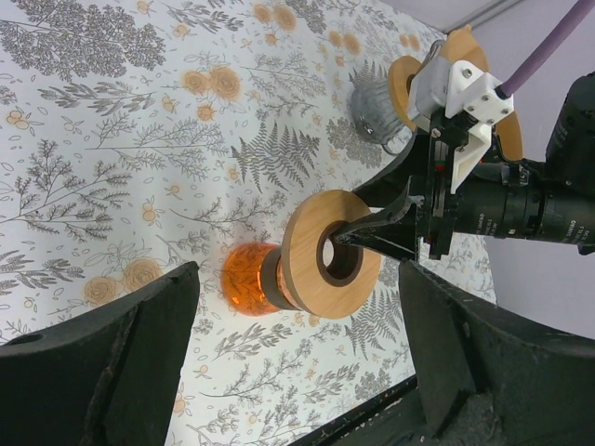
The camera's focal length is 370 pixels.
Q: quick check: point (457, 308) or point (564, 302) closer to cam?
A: Point (457, 308).
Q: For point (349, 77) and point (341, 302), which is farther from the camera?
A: Point (349, 77).
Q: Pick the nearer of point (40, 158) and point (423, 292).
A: Point (423, 292).
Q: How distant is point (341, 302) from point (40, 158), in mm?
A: Around 310 mm.
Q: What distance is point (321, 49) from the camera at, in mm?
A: Around 594 mm.
